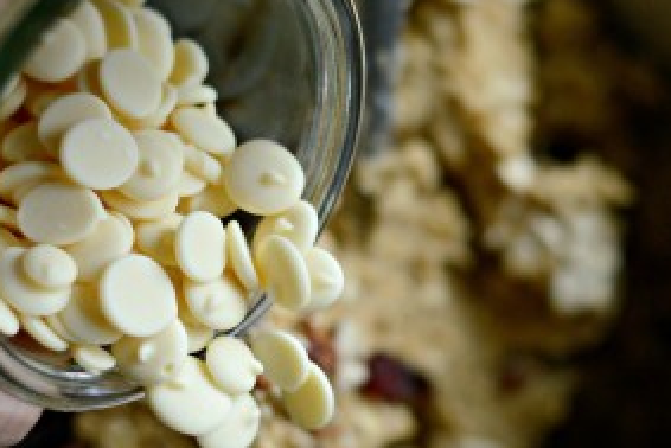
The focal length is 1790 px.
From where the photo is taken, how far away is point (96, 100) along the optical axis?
1.42ft

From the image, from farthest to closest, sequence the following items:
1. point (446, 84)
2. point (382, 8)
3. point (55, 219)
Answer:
point (446, 84) > point (382, 8) > point (55, 219)

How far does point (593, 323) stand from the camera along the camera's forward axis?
2.19 feet

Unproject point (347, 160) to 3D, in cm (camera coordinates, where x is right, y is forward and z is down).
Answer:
(0, 47, -2)

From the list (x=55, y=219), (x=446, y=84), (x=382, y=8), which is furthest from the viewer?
(x=446, y=84)

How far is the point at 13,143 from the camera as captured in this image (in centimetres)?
44

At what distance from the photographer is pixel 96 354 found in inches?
17.5

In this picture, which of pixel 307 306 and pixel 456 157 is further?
pixel 456 157

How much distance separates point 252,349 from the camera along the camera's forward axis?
1.59 ft

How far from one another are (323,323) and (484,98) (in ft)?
0.39

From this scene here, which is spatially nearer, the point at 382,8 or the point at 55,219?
the point at 55,219

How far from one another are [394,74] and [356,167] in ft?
0.13

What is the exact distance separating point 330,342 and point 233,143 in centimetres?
13

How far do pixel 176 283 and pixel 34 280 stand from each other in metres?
0.04

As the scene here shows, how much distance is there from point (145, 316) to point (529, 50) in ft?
0.97

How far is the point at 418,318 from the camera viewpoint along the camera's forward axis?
64cm

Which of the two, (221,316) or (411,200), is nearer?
(221,316)

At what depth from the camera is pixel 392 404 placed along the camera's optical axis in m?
0.62

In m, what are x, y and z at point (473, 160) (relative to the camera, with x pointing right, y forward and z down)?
(0.05, 0.65, -0.02)

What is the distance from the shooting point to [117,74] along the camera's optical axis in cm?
43

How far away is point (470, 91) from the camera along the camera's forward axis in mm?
636

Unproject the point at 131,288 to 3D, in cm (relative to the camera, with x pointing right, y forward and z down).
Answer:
(-5, 44, 2)
